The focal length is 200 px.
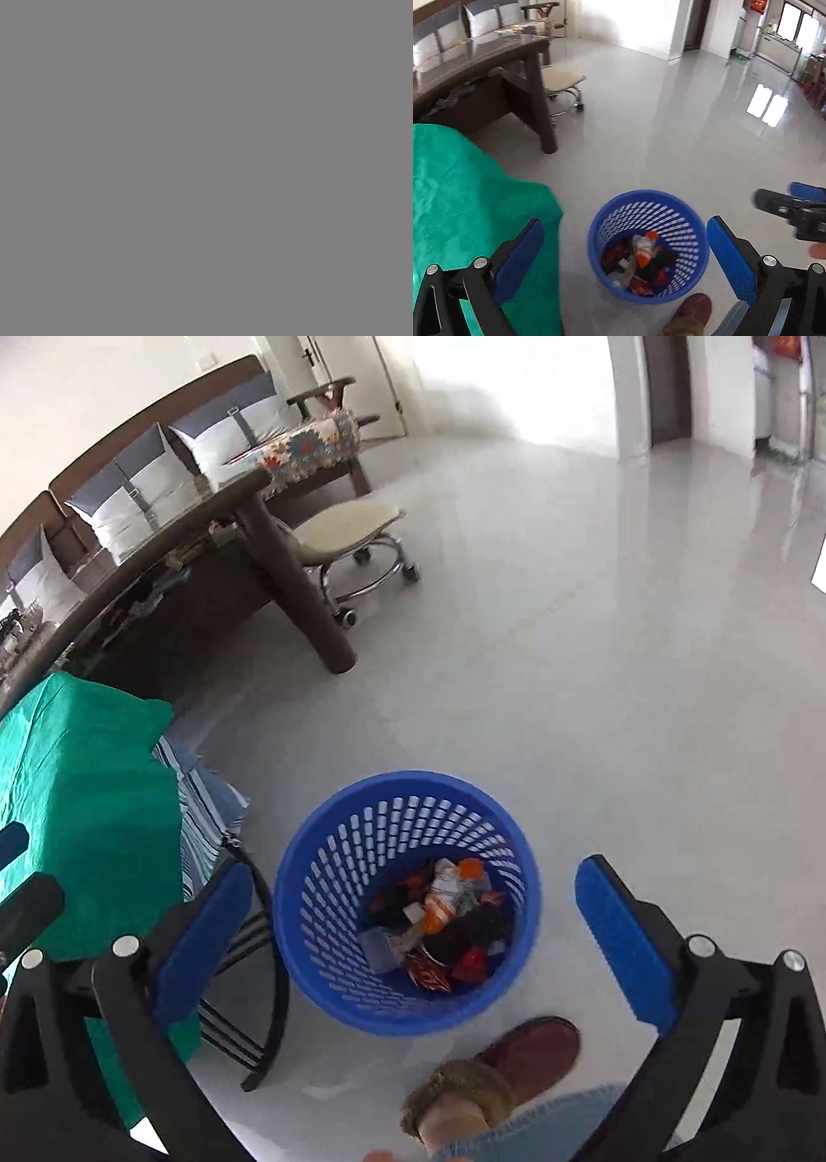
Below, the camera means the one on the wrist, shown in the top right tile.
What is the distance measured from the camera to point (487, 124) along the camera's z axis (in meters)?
0.793

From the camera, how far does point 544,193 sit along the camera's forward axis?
0.864 ft

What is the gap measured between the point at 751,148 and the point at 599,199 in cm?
95.7

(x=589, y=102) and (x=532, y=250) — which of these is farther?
(x=589, y=102)

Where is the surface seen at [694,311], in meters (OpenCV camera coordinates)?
(0.204, 0.401, 0.428)

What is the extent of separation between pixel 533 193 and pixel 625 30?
2.360m

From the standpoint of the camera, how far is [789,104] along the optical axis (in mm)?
1811

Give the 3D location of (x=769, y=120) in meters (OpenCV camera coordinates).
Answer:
(1.281, -0.401, 1.338)

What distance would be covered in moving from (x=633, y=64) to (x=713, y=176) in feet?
4.346

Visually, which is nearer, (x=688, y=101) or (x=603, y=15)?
(x=688, y=101)

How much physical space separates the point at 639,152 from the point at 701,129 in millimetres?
455

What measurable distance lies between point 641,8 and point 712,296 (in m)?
2.426

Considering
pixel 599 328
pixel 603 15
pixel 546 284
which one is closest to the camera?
pixel 546 284

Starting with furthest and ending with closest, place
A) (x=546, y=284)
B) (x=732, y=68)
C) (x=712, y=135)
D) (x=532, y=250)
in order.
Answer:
(x=732, y=68)
(x=712, y=135)
(x=546, y=284)
(x=532, y=250)

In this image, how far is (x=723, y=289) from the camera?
1.686ft

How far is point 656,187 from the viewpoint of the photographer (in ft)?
2.558

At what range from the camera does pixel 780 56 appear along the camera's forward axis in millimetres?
3060

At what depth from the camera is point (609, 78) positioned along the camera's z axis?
1.420 meters

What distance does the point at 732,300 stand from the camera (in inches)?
19.10

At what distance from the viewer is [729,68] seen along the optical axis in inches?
85.78

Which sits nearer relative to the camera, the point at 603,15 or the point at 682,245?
the point at 682,245

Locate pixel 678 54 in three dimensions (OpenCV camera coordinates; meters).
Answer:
(0.666, -1.300, 1.977)

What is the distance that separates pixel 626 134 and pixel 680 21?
1623 millimetres
